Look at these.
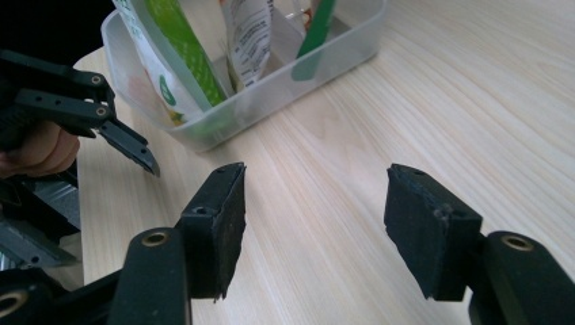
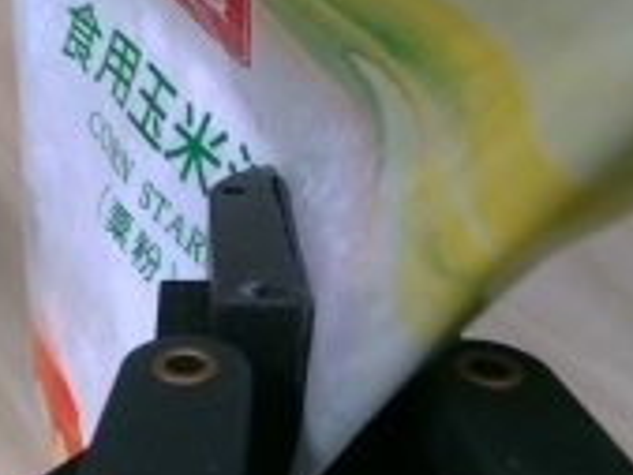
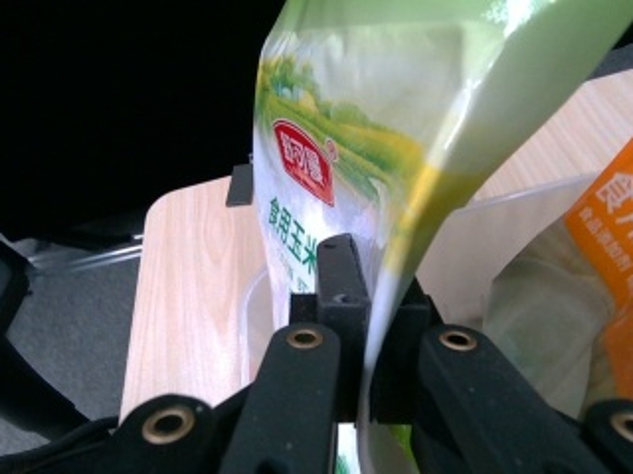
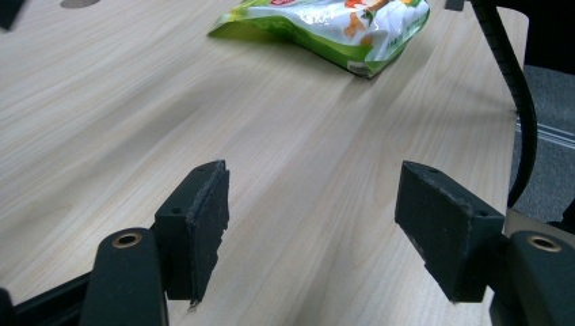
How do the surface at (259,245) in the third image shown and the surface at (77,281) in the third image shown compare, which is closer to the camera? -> surface at (259,245) in the third image shown
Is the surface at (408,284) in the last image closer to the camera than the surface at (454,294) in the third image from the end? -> no
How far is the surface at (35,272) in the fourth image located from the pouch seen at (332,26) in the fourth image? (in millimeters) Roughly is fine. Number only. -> 267
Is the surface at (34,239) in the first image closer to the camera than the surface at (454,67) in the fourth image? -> yes
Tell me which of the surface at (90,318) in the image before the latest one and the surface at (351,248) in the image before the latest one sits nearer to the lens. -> surface at (351,248) in the image before the latest one
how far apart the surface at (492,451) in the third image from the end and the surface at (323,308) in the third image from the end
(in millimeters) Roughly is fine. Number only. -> 24
